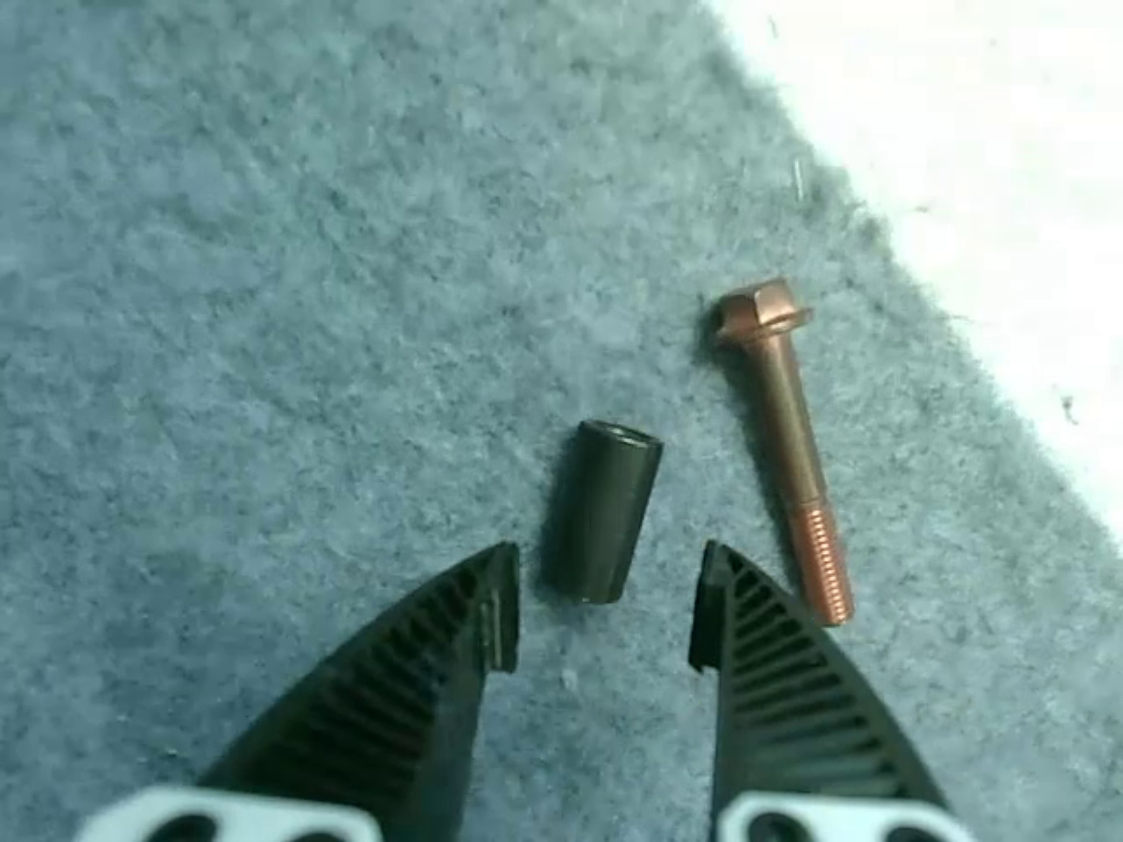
The actual length of the short black cylindrical sleeve near (606, 509) is close to 3.6 cm.
The distance separating the copper hex-head bolt near (790, 456) and the short black cylindrical sleeve near (606, 509) is roughly 4.0 cm.
Relative to the camera, the copper hex-head bolt near (790, 456) sits at a depth of 16.4 cm.
In camera coordinates, the short black cylindrical sleeve near (606, 509) has a depth of 15.7 cm.
